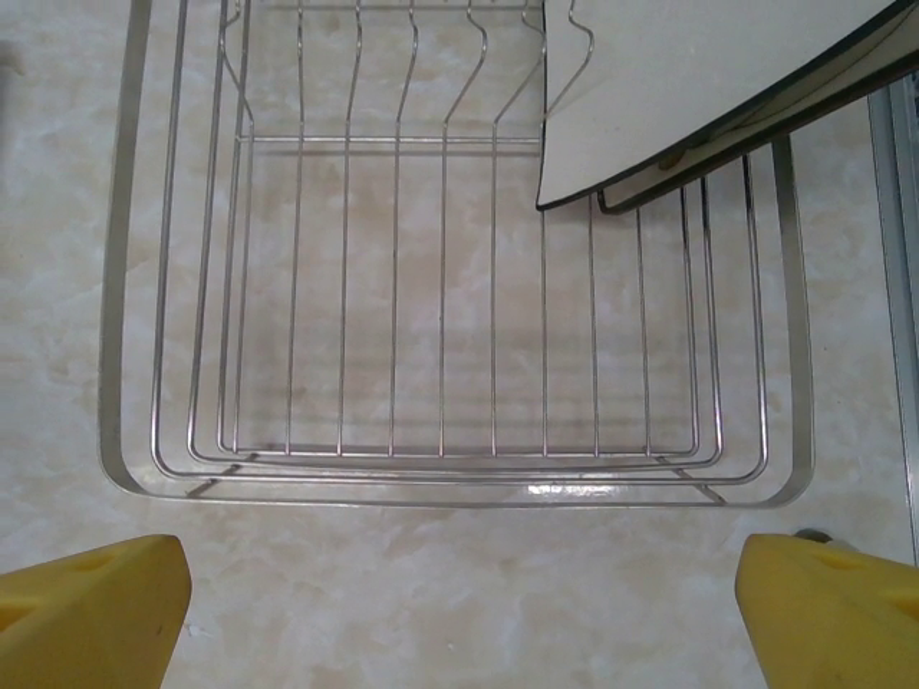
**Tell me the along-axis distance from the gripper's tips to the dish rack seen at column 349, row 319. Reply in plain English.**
26.7 centimetres or so.

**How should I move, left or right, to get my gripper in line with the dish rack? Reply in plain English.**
From what I can see, left.

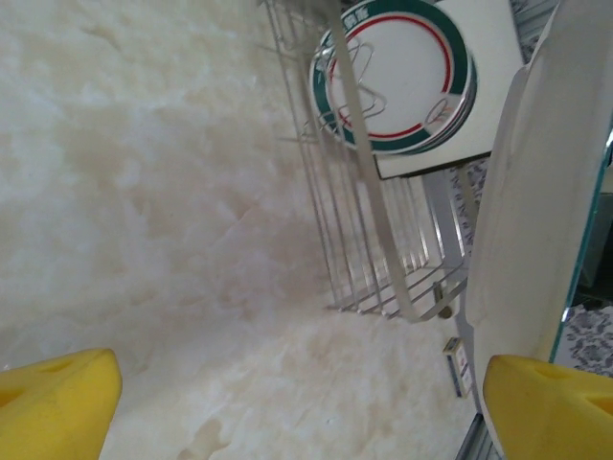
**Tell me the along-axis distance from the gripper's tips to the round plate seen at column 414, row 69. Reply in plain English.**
40.4 centimetres or so.

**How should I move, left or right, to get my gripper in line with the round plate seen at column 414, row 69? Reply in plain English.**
From what I can see, right.

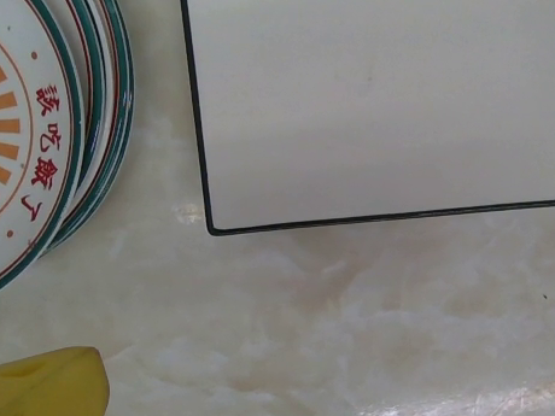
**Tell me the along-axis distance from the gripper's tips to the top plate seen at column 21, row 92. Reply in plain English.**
14.3 centimetres or so.

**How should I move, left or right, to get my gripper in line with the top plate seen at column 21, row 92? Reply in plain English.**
From what I can see, left.

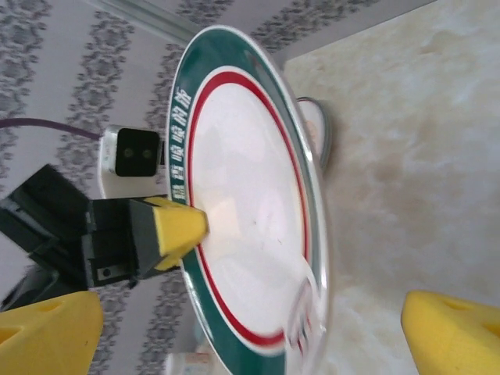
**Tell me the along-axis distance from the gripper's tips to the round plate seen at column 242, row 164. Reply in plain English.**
8.1 centimetres or so.

